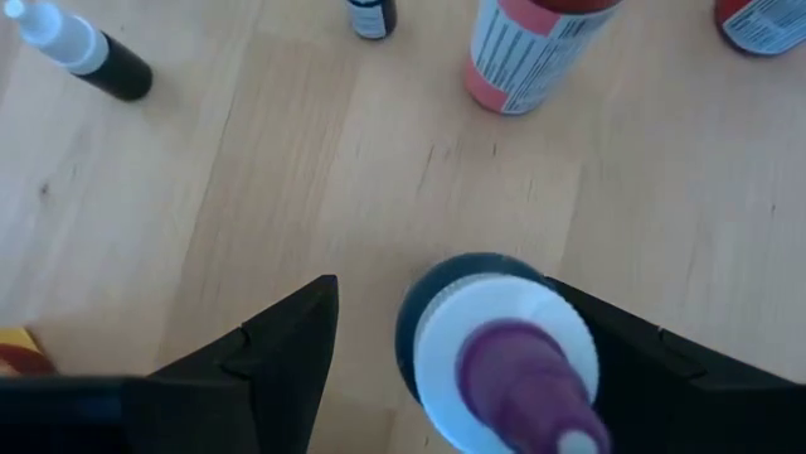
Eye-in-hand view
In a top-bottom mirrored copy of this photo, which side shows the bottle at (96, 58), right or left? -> Left
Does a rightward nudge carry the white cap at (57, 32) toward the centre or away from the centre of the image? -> Toward the centre
